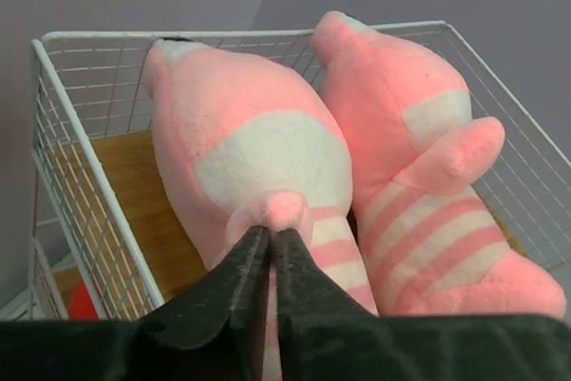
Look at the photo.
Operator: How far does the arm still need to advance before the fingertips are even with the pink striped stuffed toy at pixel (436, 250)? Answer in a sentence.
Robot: Depth-wise, along the approach, the pink striped stuffed toy at pixel (436, 250) lies in front of the fingers by 3.0 centimetres.
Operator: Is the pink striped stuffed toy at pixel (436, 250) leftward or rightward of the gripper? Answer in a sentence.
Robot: The pink striped stuffed toy at pixel (436, 250) lies to the gripper's right.
